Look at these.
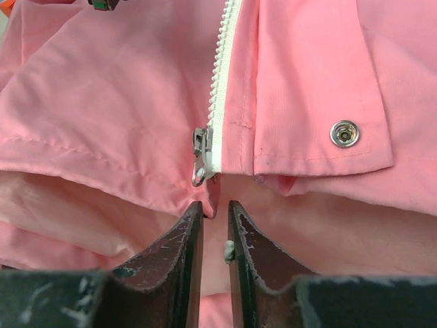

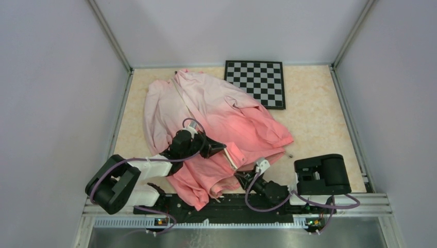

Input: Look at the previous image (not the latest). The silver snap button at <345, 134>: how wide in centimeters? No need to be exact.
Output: 1 cm.
